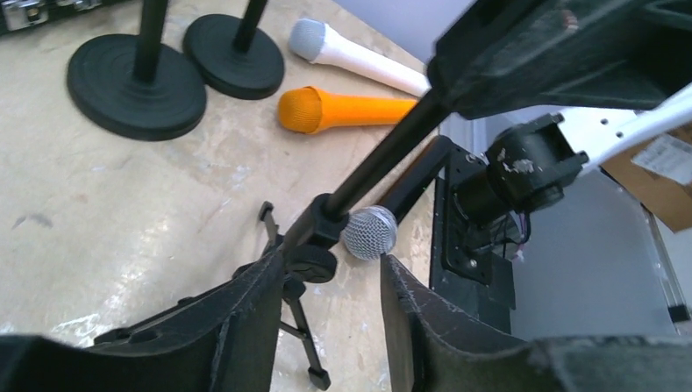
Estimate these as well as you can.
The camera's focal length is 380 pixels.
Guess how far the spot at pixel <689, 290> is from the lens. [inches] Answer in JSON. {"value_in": 28.3}
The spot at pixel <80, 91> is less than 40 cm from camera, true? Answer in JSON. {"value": true}
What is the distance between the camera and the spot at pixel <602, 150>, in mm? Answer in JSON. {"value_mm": 350}
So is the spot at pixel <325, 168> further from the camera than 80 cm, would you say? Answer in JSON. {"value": false}
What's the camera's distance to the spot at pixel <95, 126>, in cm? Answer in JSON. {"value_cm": 30.6}
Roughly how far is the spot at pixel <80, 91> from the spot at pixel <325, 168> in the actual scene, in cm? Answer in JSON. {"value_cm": 22.6}
